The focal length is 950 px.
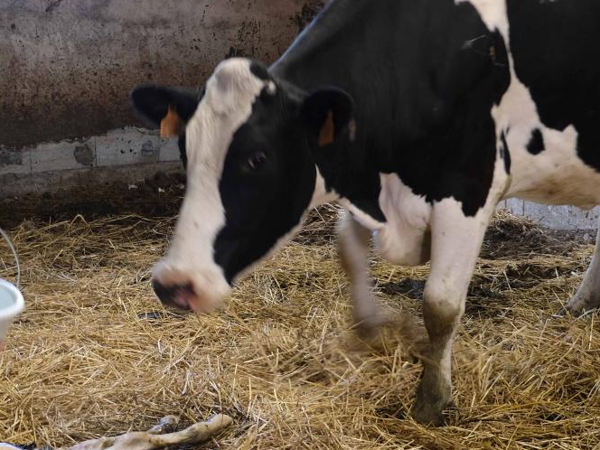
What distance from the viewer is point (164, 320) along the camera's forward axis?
13.8ft

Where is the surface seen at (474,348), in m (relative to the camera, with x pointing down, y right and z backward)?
(0.47, 0.66, -3.71)

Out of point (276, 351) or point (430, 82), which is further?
point (276, 351)

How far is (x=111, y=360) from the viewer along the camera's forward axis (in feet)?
12.0

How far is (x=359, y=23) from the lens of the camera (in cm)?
308

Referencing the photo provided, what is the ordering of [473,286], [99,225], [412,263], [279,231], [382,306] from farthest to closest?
1. [99,225]
2. [473,286]
3. [382,306]
4. [412,263]
5. [279,231]

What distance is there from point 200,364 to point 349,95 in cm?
136

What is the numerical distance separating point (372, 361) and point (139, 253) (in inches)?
91.5

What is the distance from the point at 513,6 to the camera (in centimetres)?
323

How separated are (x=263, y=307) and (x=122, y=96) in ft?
11.1

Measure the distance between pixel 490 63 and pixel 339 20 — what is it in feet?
1.60

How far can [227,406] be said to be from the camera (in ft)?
10.5

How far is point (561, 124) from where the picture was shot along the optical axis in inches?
132

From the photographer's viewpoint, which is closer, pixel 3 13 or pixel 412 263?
pixel 412 263

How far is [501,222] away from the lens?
20.8 ft

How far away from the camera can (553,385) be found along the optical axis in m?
3.41

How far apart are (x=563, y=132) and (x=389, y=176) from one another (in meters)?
0.66

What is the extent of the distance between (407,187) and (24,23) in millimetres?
4684

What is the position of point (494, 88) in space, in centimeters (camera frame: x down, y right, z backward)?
(-42, 60, -314)

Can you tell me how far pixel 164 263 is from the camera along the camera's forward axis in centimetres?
252

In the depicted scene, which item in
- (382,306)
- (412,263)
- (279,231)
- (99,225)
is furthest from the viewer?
(99,225)

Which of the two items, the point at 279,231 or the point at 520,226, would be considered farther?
the point at 520,226

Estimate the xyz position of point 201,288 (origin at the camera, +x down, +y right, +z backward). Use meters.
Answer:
(0.17, -0.26, -2.48)
